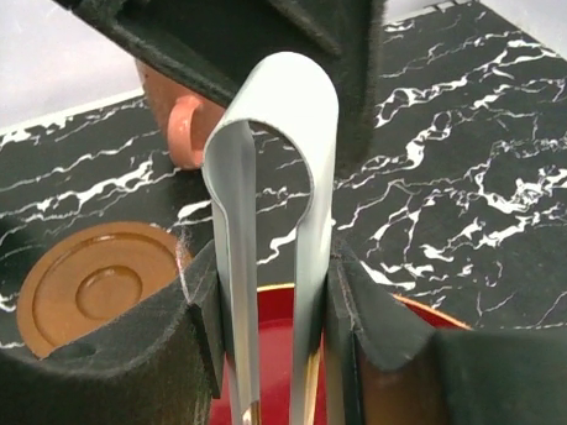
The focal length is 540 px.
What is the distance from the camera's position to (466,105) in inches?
19.14

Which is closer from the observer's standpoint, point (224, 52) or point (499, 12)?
point (224, 52)

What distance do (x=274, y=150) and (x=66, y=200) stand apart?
0.542ft

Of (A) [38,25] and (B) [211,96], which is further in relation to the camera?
(A) [38,25]

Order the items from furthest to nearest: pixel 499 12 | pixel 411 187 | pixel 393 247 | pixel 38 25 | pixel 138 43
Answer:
1. pixel 499 12
2. pixel 38 25
3. pixel 411 187
4. pixel 393 247
5. pixel 138 43

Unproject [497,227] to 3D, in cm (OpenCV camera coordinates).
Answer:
(16.0, 1.1, 39.4)

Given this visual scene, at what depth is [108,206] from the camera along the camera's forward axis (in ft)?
1.317

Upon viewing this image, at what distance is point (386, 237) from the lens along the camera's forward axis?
0.385m

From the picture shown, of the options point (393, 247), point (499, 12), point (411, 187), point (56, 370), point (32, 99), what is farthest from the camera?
point (499, 12)

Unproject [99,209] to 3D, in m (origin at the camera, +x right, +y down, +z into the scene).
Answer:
(-0.135, -0.003, 0.399)

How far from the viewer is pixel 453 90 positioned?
501 millimetres

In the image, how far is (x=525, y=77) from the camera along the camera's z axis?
0.517 meters

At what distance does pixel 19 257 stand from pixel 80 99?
0.689 ft

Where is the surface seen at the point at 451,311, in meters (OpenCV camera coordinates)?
(0.110, 0.064, 0.347)

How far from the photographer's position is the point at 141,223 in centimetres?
37.5

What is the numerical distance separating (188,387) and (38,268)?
11.96 inches

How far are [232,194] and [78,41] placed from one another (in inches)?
17.61

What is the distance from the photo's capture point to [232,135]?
3.70 inches

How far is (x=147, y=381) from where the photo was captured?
6.2cm

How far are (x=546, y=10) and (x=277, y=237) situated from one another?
42.5 cm

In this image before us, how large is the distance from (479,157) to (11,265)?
365 millimetres

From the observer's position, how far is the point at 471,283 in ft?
1.186
